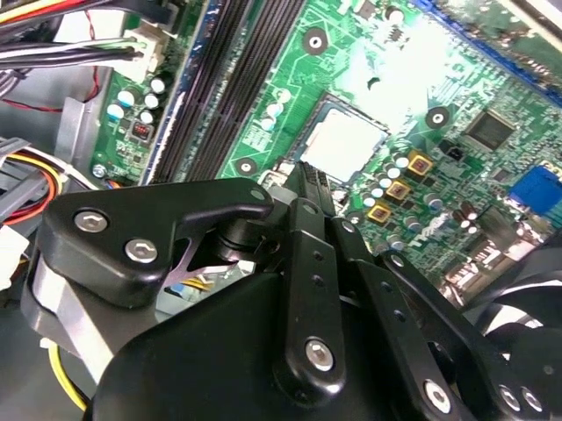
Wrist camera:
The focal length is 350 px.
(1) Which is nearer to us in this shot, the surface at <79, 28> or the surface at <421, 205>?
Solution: The surface at <79, 28>
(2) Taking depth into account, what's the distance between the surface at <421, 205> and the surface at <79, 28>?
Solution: 20.4 cm
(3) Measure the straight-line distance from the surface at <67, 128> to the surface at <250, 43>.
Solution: 11.6 cm
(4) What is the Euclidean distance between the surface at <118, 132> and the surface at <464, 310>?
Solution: 21.3 cm
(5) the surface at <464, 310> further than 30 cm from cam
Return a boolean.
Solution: False
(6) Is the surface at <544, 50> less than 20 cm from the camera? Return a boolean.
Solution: True
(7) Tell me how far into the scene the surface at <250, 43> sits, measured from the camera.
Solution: 16.1 cm
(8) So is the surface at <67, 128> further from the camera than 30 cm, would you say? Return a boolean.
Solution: False
